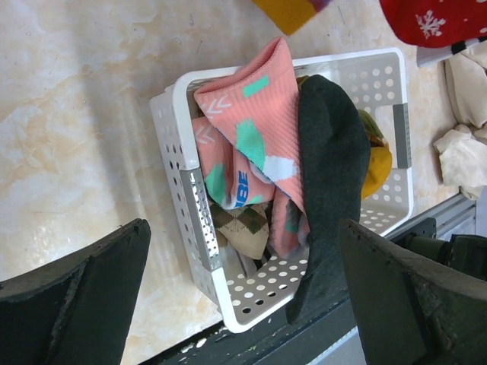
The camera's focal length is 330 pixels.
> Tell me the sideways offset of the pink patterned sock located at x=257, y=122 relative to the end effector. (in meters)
0.012 m to the right
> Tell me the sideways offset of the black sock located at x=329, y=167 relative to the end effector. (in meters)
0.078 m to the right
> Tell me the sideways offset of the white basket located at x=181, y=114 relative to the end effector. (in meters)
0.042 m to the left
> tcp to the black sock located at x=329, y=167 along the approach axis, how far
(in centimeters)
12.1 cm
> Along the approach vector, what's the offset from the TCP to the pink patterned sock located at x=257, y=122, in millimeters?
136 mm
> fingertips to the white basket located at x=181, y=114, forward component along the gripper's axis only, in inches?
3.8 in
